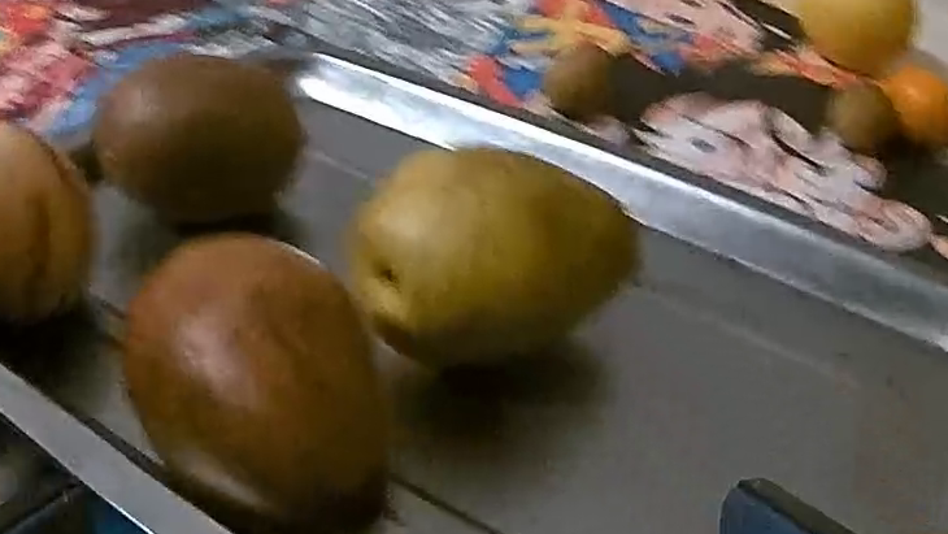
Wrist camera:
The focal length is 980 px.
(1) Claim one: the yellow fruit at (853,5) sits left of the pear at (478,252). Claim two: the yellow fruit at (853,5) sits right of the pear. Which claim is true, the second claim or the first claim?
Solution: The second claim.
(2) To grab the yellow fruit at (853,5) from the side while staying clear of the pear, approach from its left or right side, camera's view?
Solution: Right.
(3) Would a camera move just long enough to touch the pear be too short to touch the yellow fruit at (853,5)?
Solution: Yes.
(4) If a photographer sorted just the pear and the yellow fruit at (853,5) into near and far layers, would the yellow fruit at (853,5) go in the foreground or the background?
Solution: The background.
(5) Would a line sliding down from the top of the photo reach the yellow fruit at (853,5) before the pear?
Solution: Yes.
